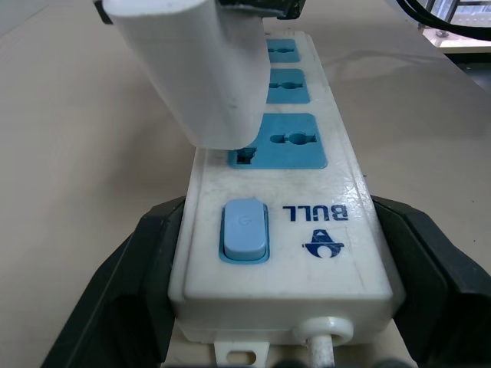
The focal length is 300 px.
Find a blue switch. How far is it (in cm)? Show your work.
Location: (245, 229)
Opposite edges: (221, 230), (267, 230)
Size in pixels = 267 - 221 = 46 px
True size ~ 1.2 cm
Depth = focal length * true size / size in pixels = 300 * 1.2 / 46 = 7.8 cm
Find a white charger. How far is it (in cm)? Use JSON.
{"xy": [192, 69], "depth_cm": 6.2}
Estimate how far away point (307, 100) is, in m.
0.127
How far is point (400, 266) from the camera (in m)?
0.076
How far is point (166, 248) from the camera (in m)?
0.076
